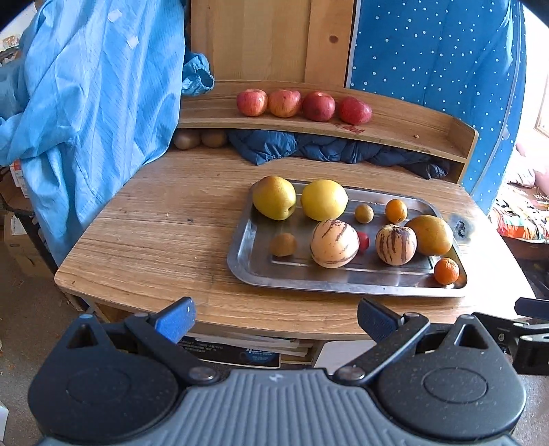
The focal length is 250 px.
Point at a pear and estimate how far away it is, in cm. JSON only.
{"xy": [273, 194], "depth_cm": 30.5}
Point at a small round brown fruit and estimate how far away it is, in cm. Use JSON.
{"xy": [283, 245], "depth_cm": 27.6}
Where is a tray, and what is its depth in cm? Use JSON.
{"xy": [250, 260], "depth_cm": 27.9}
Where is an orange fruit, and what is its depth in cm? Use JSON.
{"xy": [446, 270], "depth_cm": 24.9}
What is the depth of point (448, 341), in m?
0.067
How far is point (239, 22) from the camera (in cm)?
39.4
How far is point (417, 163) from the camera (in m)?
0.474
